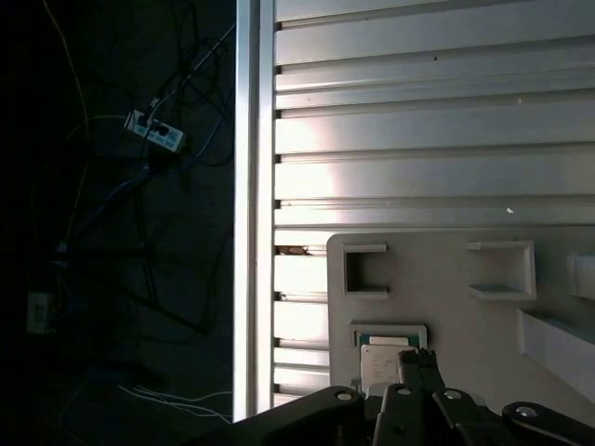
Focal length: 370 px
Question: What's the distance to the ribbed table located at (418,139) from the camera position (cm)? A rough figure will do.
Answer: Roughly 29 cm.

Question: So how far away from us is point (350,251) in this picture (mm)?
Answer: Roughly 279 mm.

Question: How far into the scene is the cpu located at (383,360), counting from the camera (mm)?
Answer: Roughly 272 mm.

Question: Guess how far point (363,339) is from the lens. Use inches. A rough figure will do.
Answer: Roughly 11 in.

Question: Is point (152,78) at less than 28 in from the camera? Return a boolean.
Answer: False

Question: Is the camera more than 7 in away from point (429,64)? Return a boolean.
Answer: True

